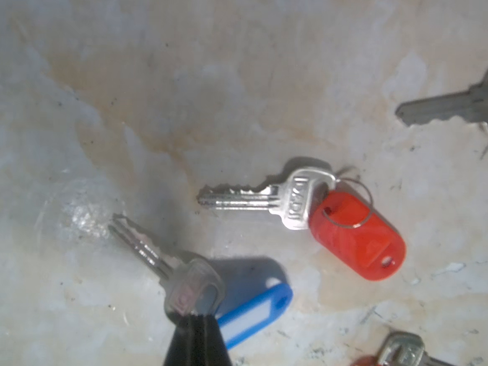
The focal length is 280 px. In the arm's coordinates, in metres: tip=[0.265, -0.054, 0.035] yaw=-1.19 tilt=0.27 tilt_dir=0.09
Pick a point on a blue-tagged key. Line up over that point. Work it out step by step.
Blue-tagged key: at (247, 316)
Where the gripper would land: (201, 289)
Offset right in the image ≈ 0.019 m
Offset up in the image ≈ -0.012 m
Image right, in the arm's axes = (cos(yaw), sin(yaw)) = (cos(-1.19), sin(-1.19)) = (0.372, -0.928)
Image up, in the arm's axes = (-sin(yaw), cos(yaw)) = (0.928, 0.372)
Move = offset right * image right + offset up * image up = 0.019 * (0.372, -0.928) + (-0.012) * (0.928, 0.372) = (-0.004, -0.022) m
Target = tip + move = (0.265, -0.054) + (-0.004, -0.022) = (0.261, -0.076) m
Length of the move = sqrt((-0.004)^2 + (-0.022)^2) = 0.022 m
Already lined up (within 0.02 m)? 0.022 >= 0.02, so no
